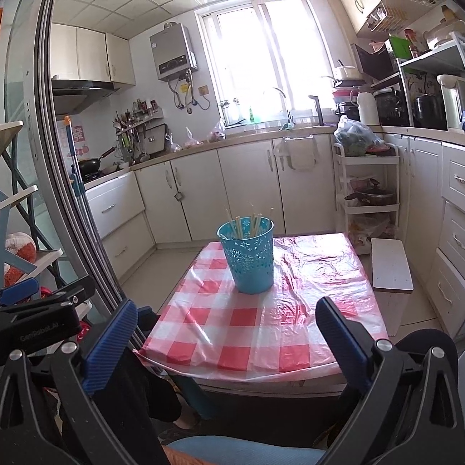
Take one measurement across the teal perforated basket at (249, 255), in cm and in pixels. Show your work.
Actual size: about 19.5 cm
Edge pixels: (245, 217), (245, 293)
Apparent size = 293 - 217 = 76 px
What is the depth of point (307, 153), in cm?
112.3
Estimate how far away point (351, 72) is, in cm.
106.2
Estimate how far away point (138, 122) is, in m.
1.779
